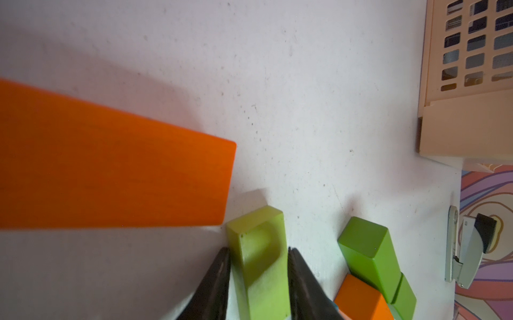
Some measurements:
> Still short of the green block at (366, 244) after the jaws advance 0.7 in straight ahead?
Yep.
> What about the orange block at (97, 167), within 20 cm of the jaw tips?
Yep.
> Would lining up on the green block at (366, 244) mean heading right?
Yep.
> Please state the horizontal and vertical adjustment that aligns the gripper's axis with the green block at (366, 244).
Right 3.4 in, then down 1.4 in.
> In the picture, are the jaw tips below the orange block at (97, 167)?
Yep.
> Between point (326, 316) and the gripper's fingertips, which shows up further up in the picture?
The gripper's fingertips.
